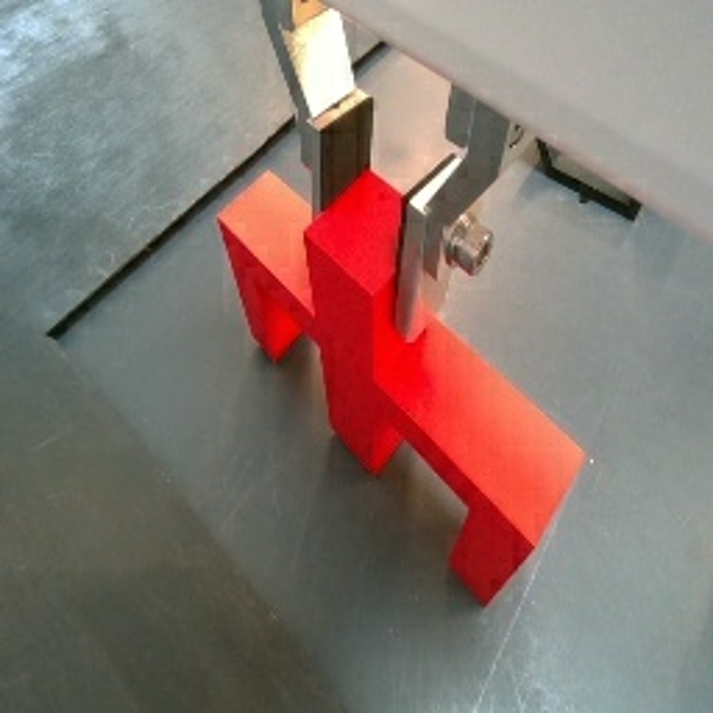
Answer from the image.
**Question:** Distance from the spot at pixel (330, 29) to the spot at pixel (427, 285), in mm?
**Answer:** around 60 mm

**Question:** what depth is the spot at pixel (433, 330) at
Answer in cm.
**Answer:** around 16.1 cm

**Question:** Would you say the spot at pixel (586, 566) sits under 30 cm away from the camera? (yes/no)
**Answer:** yes

